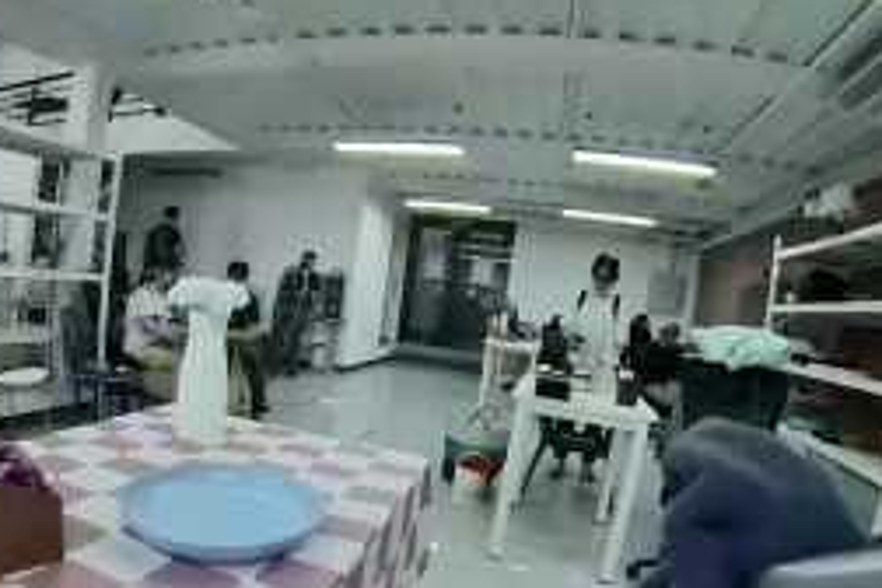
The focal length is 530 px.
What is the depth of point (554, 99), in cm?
392.8
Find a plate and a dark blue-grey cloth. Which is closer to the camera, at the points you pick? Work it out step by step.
Plate: pixel (197, 516), depth ≈ 62.0 cm
Dark blue-grey cloth: pixel (750, 502), depth ≈ 12.8 cm
Comparison: 12.8 < 62.0
Closer: dark blue-grey cloth
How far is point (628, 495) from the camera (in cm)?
213.9
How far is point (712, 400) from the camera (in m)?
2.227
